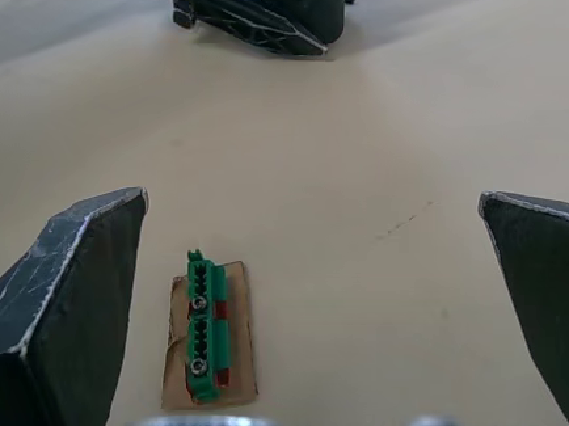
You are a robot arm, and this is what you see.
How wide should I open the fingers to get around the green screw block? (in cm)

Somewhere near 1.3 centimeters.

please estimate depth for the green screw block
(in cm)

Somewhere near 16.1 centimeters.

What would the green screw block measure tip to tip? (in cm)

Around 4.6 centimeters long.

